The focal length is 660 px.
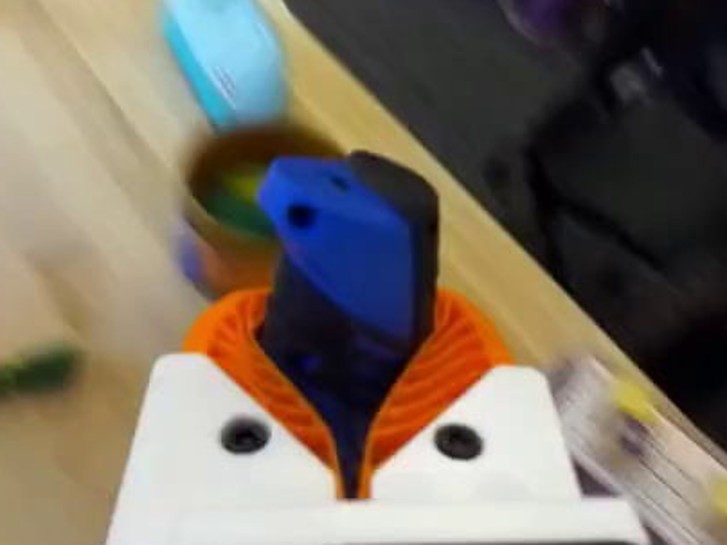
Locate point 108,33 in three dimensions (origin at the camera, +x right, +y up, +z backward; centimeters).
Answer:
(-24.0, 22.6, -60.2)

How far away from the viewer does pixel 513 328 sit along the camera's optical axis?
1.920 ft

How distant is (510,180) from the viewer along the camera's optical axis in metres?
2.022

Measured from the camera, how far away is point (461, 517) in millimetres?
99

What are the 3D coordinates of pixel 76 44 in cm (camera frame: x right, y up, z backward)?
(-26.1, 20.8, -57.9)

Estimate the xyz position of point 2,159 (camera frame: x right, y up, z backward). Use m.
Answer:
(-0.277, 0.087, -0.489)

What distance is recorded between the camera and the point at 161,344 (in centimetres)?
45.7

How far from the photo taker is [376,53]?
216.4cm

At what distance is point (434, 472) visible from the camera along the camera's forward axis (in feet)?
0.362

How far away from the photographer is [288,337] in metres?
0.149

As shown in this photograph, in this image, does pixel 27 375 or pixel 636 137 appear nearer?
pixel 27 375

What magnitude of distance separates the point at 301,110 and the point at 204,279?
0.237 meters

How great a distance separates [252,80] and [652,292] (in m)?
1.407

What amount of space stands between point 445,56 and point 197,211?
2032 millimetres

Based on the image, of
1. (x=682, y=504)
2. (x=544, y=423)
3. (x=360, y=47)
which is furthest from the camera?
(x=360, y=47)

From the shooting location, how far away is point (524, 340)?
58.2cm

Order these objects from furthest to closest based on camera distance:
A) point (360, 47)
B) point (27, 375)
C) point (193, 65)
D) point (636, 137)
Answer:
point (360, 47)
point (636, 137)
point (193, 65)
point (27, 375)

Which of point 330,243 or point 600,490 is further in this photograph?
point 600,490

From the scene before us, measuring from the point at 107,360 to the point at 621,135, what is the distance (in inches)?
52.22

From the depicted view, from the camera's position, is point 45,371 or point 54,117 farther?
point 54,117

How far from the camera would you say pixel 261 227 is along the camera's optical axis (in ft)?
1.471

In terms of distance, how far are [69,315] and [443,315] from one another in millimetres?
366

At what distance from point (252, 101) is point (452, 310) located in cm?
45.4
